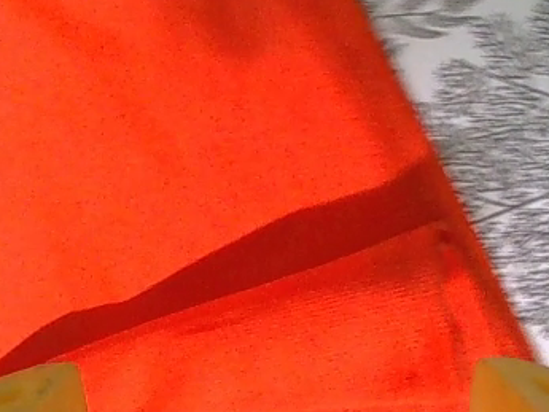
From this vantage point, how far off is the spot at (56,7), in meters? 0.212 m.
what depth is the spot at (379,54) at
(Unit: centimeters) 18.3 cm.
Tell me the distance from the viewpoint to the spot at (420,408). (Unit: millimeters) 182 mm.
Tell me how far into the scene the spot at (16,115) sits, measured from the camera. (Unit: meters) 0.226 m.
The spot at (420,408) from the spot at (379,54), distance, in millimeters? 103 mm.
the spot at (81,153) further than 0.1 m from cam Yes.
